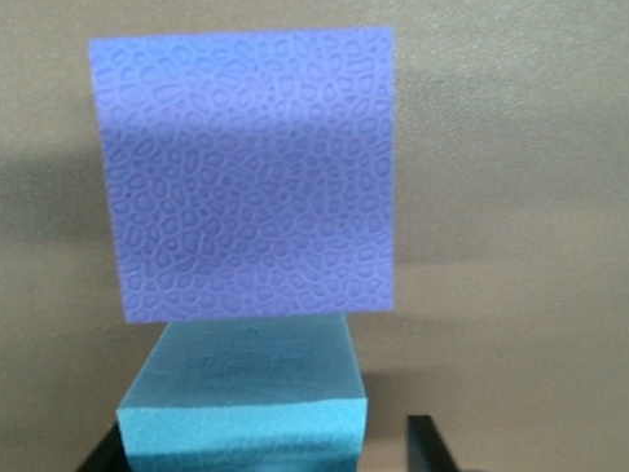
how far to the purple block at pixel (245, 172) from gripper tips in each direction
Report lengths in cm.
Left by 0.2 cm / up by 8.3 cm / back by 6.0 cm
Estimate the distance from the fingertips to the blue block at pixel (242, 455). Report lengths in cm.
5.1 cm
